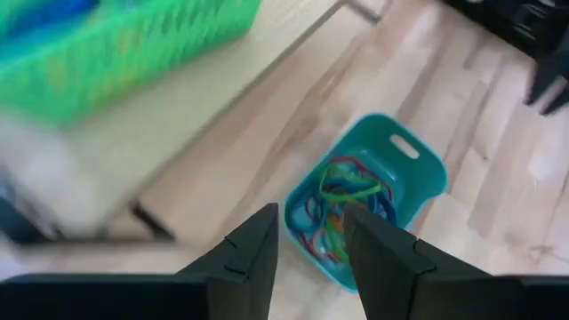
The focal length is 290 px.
**What distance separates pixel 314,77 from the camera? (Unit: inches)**
14.0

**camera to pixel 466,101 distance pls
(Unit: inches)**
15.0

**Tell me how far into the scene pixel 61,156 sits, measured from the camera. (Unit: inches)**
5.6

**depth of pixel 145,143
(Unit: inches)**
5.9

**Tell me how far it is between pixel 314,77 and pixel 145,143. (Unit: inches)**
9.9

**Find the distance between pixel 310,205 and the camera. (Unit: inches)**
11.5

**does the camera sit more than 7 inches from pixel 377,260**
no

